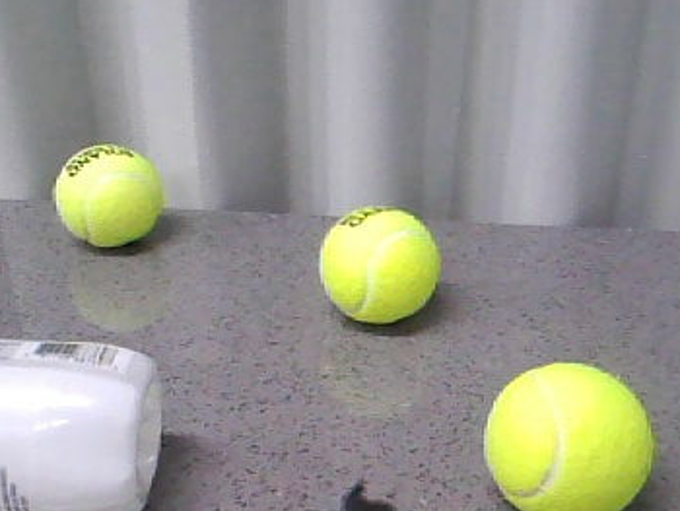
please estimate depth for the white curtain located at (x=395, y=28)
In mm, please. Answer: 638 mm
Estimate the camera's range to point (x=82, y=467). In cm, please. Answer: 35.9 cm
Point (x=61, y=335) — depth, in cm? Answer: 54.2 cm
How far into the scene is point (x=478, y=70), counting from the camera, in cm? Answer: 65.9 cm
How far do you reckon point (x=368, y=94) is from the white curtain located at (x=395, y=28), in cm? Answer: 4.7 cm
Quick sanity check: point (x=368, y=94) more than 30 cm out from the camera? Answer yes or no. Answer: Yes
